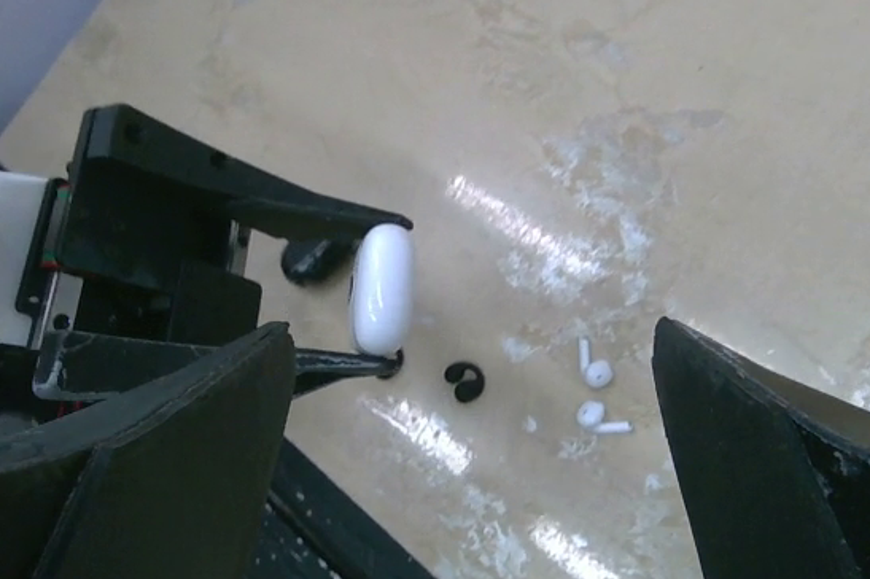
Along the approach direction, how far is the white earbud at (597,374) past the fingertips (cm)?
10.1 cm

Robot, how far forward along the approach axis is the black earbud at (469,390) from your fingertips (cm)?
10.4 cm

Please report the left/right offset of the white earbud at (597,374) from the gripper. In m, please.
right: 0.072 m

